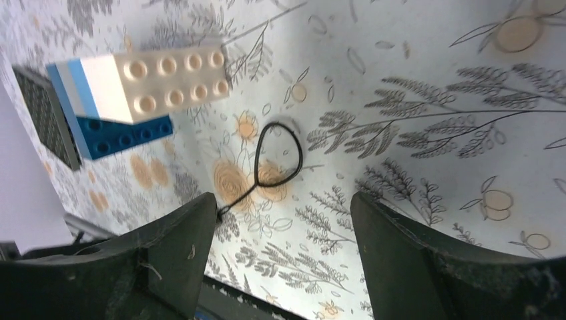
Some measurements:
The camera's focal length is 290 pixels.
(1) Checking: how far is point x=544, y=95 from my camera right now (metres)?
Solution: In this image, the depth of point x=544, y=95 is roughly 0.093 metres.
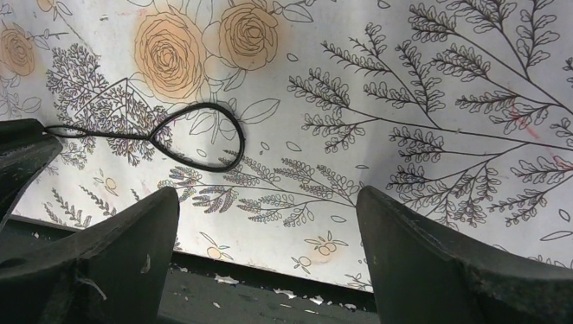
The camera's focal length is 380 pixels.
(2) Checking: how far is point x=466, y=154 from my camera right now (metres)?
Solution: In this image, the depth of point x=466, y=154 is roughly 0.133 metres.
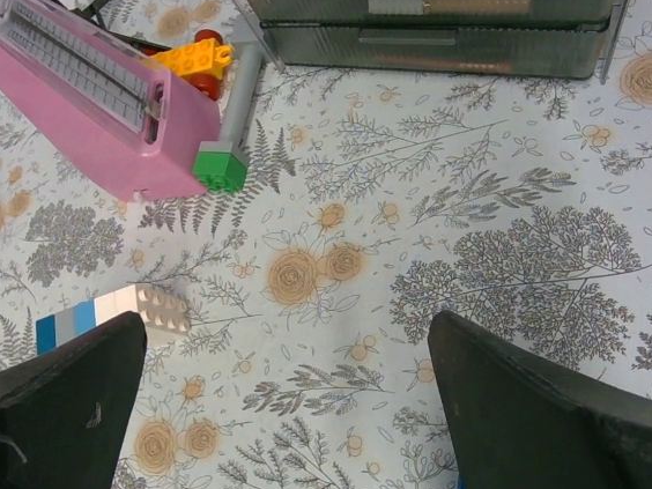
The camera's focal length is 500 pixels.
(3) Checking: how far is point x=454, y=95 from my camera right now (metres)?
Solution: In this image, the depth of point x=454, y=95 is roughly 0.388 metres.
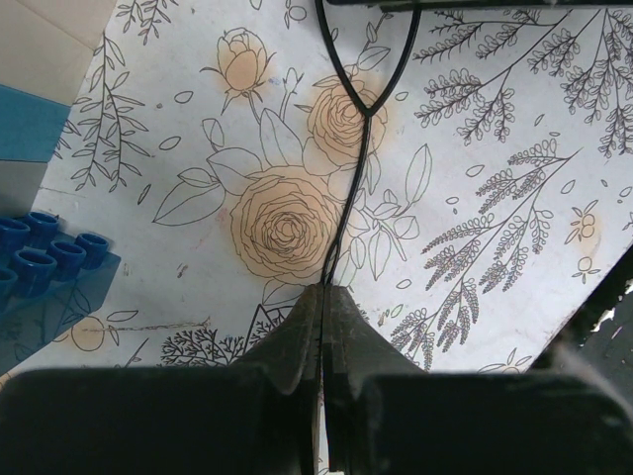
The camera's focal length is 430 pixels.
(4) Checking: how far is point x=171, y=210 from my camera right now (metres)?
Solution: In this image, the depth of point x=171, y=210 is roughly 0.145 metres.
